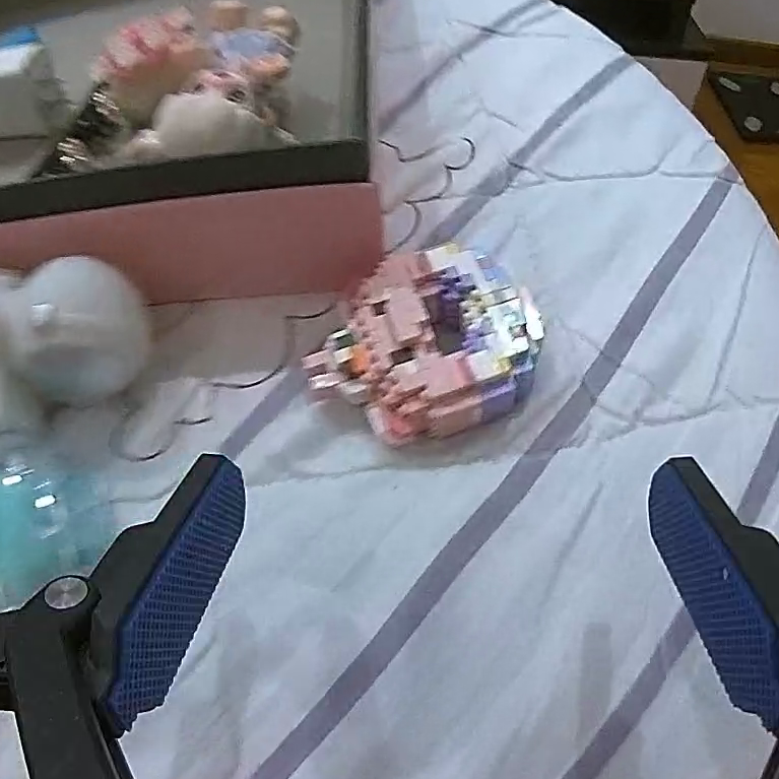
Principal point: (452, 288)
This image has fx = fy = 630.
### Where in 3D space is the brick toy, relative to the camera? Use the camera axes x right, y down, z forward and give the answer in centimetres.
(-0.3, 1.1, 16.0)

